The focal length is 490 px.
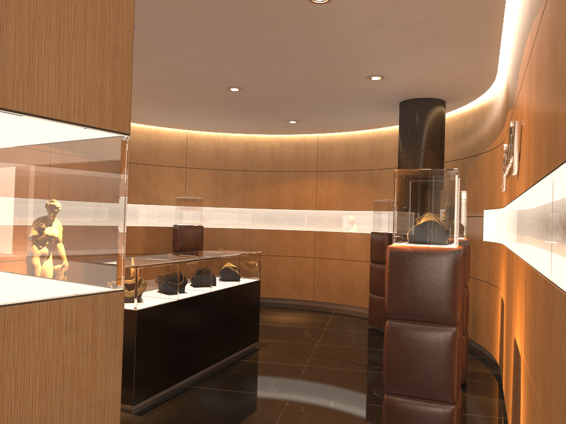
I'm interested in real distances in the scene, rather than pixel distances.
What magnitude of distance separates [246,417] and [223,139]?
650 centimetres

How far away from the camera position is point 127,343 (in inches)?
162

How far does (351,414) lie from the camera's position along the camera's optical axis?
4.18 m

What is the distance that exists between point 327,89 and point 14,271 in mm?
5552

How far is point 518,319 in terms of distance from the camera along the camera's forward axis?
3076 millimetres

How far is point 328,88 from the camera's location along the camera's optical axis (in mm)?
6125

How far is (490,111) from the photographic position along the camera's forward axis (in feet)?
20.4

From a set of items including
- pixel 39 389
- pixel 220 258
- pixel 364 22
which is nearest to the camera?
pixel 39 389

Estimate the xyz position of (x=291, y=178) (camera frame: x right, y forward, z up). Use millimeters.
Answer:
(157, 9624, 667)

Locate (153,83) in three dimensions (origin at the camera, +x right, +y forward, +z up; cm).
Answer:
(-162, 614, 162)

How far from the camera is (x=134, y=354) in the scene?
4.09 m

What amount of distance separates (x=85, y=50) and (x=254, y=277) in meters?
5.23

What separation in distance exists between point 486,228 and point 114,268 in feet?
19.2

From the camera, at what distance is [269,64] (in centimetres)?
528

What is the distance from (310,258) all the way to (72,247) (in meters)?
8.42

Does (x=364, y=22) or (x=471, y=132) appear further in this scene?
(x=471, y=132)

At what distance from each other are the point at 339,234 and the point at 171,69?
4.79 m

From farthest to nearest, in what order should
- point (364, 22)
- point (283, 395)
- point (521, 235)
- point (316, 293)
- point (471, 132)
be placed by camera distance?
1. point (316, 293)
2. point (471, 132)
3. point (283, 395)
4. point (364, 22)
5. point (521, 235)

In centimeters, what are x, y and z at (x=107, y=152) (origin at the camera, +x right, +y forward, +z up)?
(-44, 122, 15)

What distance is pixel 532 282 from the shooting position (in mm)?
2347

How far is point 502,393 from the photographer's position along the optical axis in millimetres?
4824

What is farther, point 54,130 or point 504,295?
point 504,295

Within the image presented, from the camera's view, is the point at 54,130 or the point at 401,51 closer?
the point at 54,130
